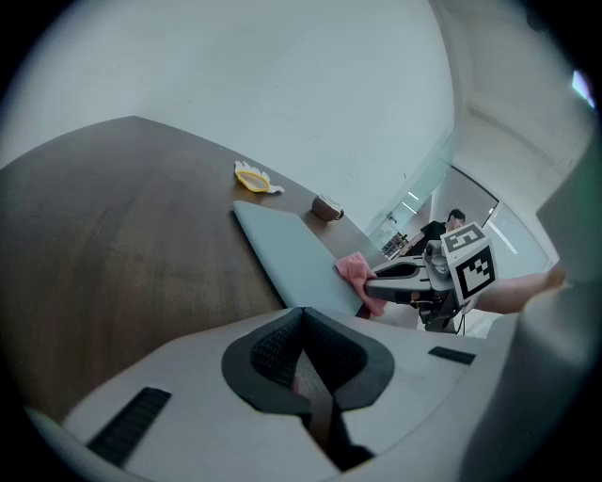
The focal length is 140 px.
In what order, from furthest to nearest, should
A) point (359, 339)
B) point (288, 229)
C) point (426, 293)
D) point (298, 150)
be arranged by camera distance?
point (298, 150) → point (288, 229) → point (426, 293) → point (359, 339)

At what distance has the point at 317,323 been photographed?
8.8 cm

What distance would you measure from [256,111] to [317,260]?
621 mm

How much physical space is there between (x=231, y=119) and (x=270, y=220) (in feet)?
1.721

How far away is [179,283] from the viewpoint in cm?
9.1

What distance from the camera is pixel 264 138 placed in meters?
0.529

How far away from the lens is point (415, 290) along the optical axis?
15.4 centimetres

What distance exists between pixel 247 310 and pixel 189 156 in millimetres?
358

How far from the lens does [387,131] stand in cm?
76.3

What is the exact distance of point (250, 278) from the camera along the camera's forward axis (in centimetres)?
14.0

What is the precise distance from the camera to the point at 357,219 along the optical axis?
131.8 cm

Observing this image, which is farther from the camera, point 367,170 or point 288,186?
point 367,170

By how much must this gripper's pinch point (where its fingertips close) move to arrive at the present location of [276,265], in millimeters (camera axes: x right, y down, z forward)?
(-38, -24, 47)

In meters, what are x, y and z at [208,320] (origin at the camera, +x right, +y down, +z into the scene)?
(-0.071, 0.060, 0.087)

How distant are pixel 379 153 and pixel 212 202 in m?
1.142

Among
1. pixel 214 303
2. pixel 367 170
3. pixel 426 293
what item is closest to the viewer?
pixel 214 303

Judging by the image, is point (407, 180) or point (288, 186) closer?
point (288, 186)

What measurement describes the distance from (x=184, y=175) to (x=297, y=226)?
0.228 m

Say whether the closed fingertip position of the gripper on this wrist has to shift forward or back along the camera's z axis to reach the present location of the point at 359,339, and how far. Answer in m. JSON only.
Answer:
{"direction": "back", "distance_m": 0.049}

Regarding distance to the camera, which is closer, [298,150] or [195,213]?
[195,213]

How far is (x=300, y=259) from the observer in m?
0.195

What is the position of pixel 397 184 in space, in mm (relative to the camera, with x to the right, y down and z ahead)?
(974, -581, 1254)

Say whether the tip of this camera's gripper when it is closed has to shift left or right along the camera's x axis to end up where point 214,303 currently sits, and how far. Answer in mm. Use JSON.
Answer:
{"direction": "left", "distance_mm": 80}

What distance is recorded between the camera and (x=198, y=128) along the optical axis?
37.7 centimetres

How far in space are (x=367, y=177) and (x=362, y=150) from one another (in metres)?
0.244

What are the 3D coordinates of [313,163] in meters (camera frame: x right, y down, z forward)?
(0.059, -0.422, 0.722)

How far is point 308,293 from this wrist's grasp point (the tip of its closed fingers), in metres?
0.047
